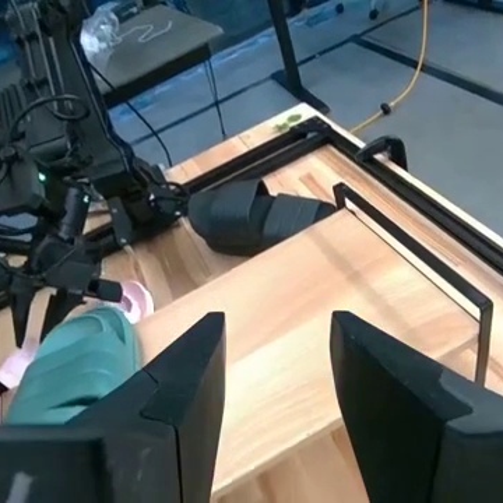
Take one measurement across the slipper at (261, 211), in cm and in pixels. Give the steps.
Real size ≈ 17.1 cm
Endpoints: (197, 233), (305, 198)
Apparent size = sqrt((305 - 197)^2 + (233 - 198)^2) = 114 px
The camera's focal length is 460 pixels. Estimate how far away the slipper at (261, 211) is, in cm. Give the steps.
Depth = focal length * real size / apparent size = 460 * 17.1 / 114 = 69.0 cm
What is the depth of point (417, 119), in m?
2.445
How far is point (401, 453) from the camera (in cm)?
7.1
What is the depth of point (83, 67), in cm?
58.5
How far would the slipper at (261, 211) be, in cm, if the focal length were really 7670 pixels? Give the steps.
Depth = focal length * real size / apparent size = 7670 * 17.1 / 114 = 1150.5 cm
